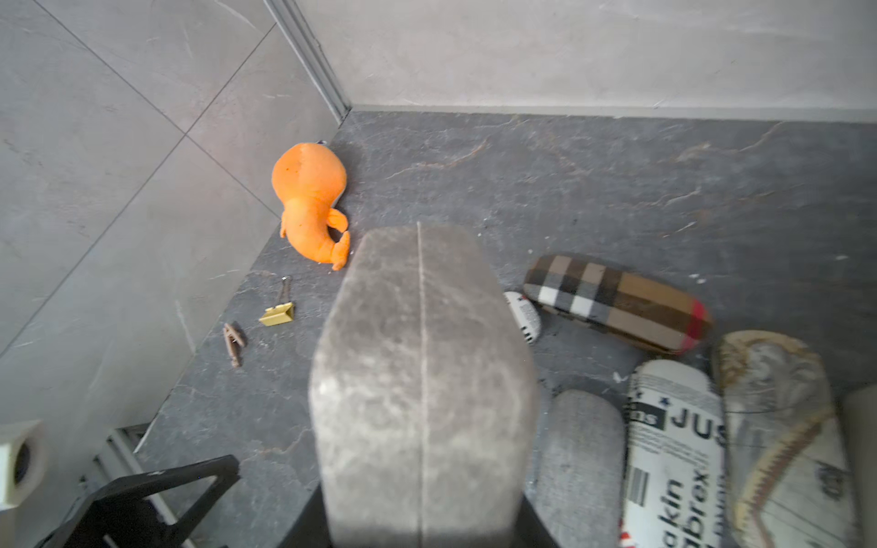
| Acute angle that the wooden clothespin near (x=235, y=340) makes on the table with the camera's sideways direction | 55° |
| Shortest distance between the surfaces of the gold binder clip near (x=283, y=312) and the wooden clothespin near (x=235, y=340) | 1.6 inches |
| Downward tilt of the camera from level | 58° |
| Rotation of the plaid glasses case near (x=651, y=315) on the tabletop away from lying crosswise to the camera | 27° |
